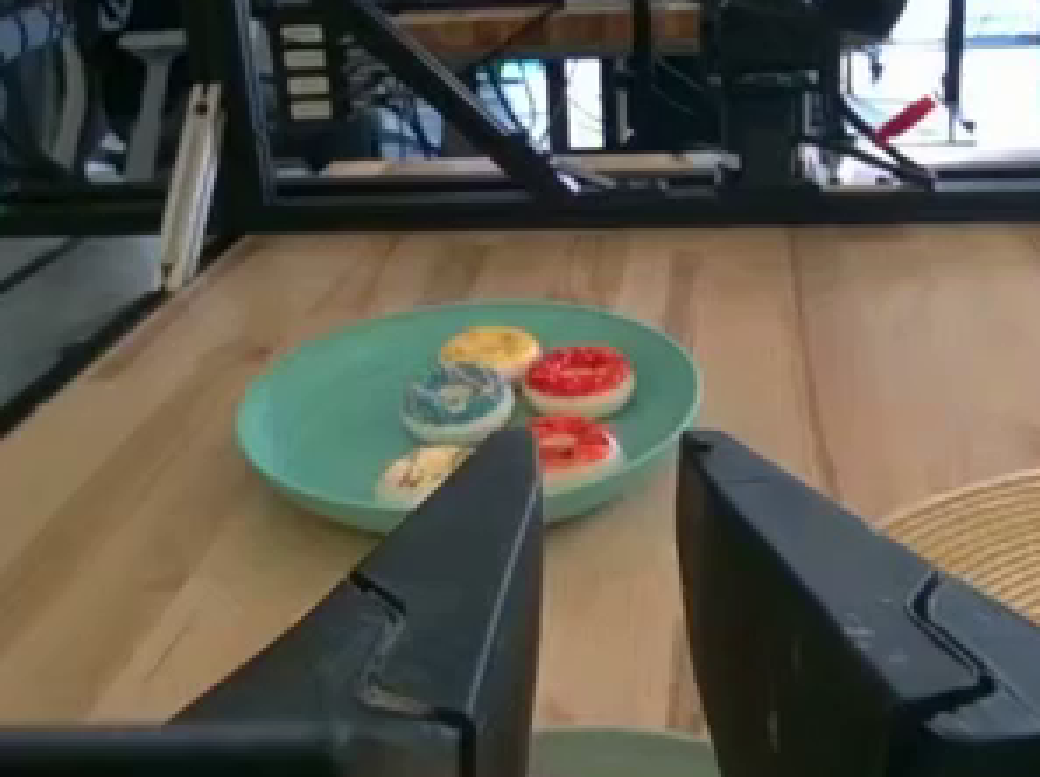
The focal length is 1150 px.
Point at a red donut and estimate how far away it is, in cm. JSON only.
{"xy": [583, 376], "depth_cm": 49.7}
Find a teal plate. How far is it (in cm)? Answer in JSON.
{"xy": [320, 411], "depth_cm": 51.8}
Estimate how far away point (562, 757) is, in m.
0.30
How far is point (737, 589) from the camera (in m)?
0.09
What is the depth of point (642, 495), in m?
0.45
